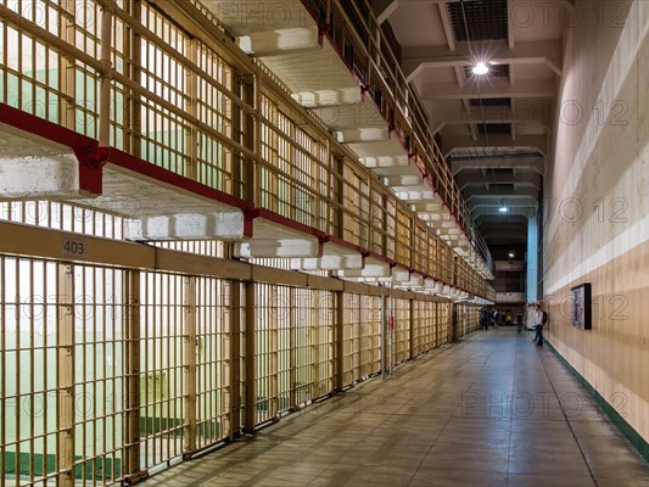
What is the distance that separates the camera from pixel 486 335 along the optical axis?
3871 centimetres

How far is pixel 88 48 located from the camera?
6.86m

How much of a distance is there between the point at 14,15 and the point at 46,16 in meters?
1.39

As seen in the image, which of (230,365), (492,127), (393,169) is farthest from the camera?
(492,127)

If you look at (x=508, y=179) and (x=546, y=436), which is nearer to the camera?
(x=546, y=436)

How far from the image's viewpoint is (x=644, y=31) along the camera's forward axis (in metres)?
6.82

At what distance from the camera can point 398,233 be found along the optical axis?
55.5 feet

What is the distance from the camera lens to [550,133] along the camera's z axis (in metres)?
23.5

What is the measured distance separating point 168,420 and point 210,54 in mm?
4133

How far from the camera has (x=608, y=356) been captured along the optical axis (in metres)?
9.84

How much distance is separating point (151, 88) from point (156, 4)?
112cm

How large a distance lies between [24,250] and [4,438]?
52.7 inches

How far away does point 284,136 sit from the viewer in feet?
24.2

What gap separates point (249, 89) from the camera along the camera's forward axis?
810 centimetres

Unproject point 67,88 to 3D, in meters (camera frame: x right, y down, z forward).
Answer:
(-2.18, -1.32, 5.87)

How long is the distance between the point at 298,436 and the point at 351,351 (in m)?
5.86

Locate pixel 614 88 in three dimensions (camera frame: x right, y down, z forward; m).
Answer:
(3.75, -2.01, 8.81)

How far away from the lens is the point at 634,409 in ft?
26.1

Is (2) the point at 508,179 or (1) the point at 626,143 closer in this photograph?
(1) the point at 626,143

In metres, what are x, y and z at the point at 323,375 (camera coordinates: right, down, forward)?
(-0.02, 2.38, 12.38)

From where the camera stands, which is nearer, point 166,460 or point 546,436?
point 166,460

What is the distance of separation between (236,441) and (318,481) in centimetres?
199

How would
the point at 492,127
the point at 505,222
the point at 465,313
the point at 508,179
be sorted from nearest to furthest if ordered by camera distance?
the point at 492,127 → the point at 508,179 → the point at 465,313 → the point at 505,222
